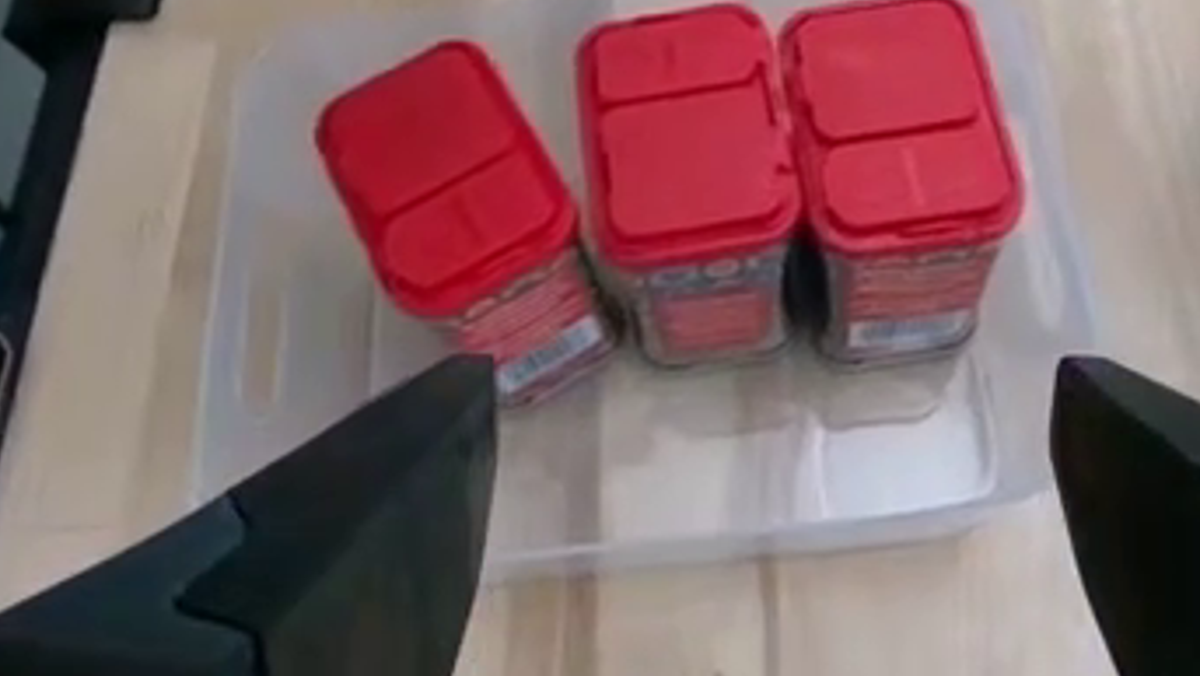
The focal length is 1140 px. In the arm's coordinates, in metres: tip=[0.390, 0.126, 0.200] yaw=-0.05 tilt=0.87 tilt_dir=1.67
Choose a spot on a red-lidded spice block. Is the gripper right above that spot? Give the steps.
Red-lidded spice block: at (914, 190)
Where the gripper would land: (855, 658)
Gap right in the image ≈ 0.022 m
Gap up in the image ≈ 0.085 m
Image right, in the arm's axes = (cos(yaw), sin(yaw)) = (cos(-0.05), sin(-0.05)) = (0.999, -0.050)
Image up, in the arm's axes = (-sin(yaw), cos(yaw)) = (0.050, 0.999)
Move = gap right × image right + gap up × image up = 0.022 × (0.999, -0.050) + 0.085 × (0.050, 0.999) = (0.026, 0.084) m
Goal = tip + move = (0.390, 0.126) + (0.026, 0.084) = (0.416, 0.210) m
Length of the move = √(0.026² + 0.084²) = 0.088 m
Lined up (within 0.02 m)? 0.088 ≥ 0.02, so no
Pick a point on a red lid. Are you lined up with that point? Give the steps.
Red lid: at (432, 148)
Where the gripper would land: (855, 658)
Gap right in the image ≈ -0.087 m
Gap up in the image ≈ 0.103 m
Image right, in the arm's axes = (cos(yaw), sin(yaw)) = (cos(-0.05), sin(-0.05)) = (0.999, -0.050)
Image up, in the arm's axes = (-sin(yaw), cos(yaw)) = (0.050, 0.999)
Move = gap right × image right + gap up × image up = -0.087 × (0.999, -0.050) + 0.103 × (0.050, 0.999) = (-0.082, 0.107) m
Goal = tip + move = (0.390, 0.126) + (-0.082, 0.107) = (0.308, 0.233) m
Length of the move = √((-0.082)² + 0.107²) = 0.135 m
Lined up (within 0.02 m)? 0.135 ≥ 0.02, so no
